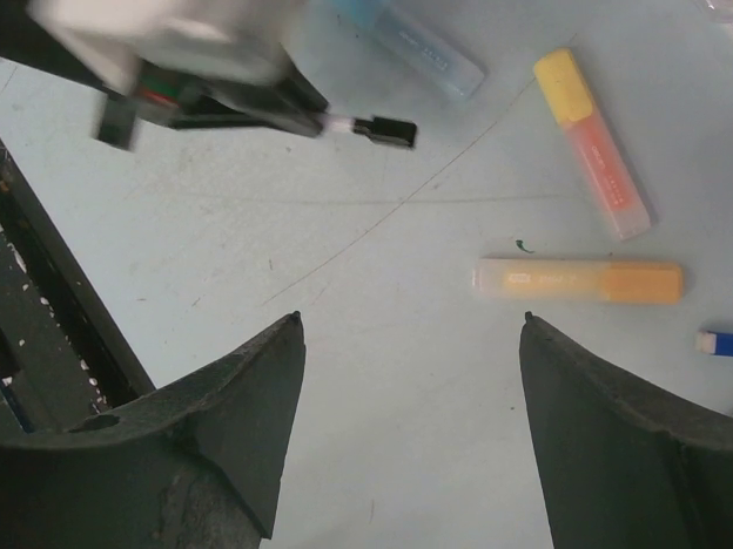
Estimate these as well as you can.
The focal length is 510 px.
Toward the orange highlighter at pixel column 556, row 70, the yellow highlighter at pixel column 611, row 282 must move in the image in this vertical direction: up.
Answer: to be horizontally centred in the photo, the orange highlighter at pixel column 556, row 70 moves left.
